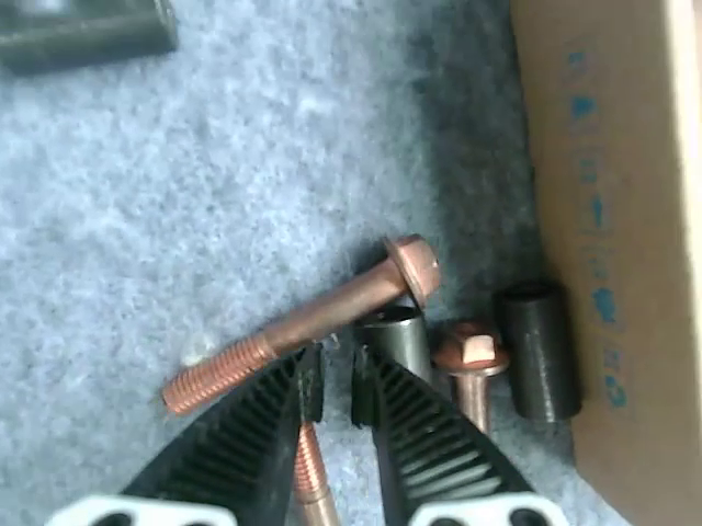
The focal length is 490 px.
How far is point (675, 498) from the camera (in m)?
0.11
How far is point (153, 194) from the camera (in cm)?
11.9
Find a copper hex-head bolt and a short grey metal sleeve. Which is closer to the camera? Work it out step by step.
Copper hex-head bolt: at (468, 355), depth: about 12.3 cm
Short grey metal sleeve: at (47, 35), depth: about 9.8 cm
Depths: 9.8 < 12.3
Closer: short grey metal sleeve
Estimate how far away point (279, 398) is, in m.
0.10
